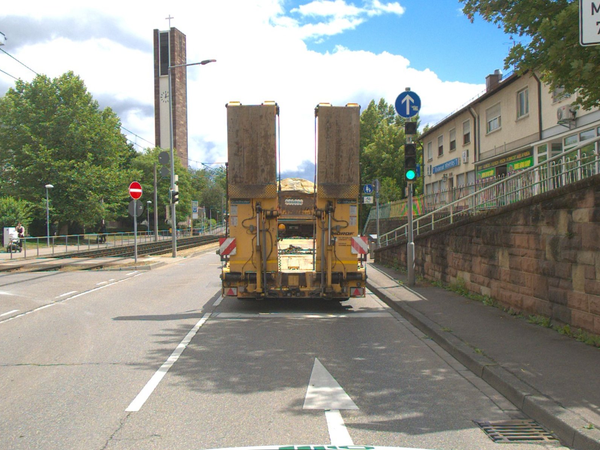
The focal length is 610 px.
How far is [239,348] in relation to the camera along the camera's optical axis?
7.49 metres

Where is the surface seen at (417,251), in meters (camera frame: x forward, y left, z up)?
(15.60, -3.02, -0.66)

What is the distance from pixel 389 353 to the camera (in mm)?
7294

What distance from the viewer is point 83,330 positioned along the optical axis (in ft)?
28.4

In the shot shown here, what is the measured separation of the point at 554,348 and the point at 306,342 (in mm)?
2975

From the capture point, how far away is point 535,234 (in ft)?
27.7

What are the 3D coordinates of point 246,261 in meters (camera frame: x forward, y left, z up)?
(10.17, 0.90, -0.59)

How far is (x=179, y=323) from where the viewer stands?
30.8 ft

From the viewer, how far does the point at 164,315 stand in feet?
33.5

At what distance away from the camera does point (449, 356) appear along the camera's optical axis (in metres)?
7.03

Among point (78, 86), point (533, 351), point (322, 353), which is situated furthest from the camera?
point (78, 86)

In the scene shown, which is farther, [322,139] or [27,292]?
[27,292]

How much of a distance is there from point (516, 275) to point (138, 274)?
12630mm

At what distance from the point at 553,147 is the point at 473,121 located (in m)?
11.2

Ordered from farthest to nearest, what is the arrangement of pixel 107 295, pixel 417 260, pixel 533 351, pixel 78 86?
pixel 78 86 → pixel 417 260 → pixel 107 295 → pixel 533 351

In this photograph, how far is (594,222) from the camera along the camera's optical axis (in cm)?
693

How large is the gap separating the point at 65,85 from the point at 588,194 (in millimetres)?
47941

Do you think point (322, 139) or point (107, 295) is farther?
point (107, 295)

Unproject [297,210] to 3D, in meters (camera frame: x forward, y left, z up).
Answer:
(21.31, 0.09, 0.48)

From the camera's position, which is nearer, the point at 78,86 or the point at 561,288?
the point at 561,288

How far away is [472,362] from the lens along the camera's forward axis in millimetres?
6633

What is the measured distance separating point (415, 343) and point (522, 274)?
220 cm

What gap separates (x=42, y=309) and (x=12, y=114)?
40100 millimetres
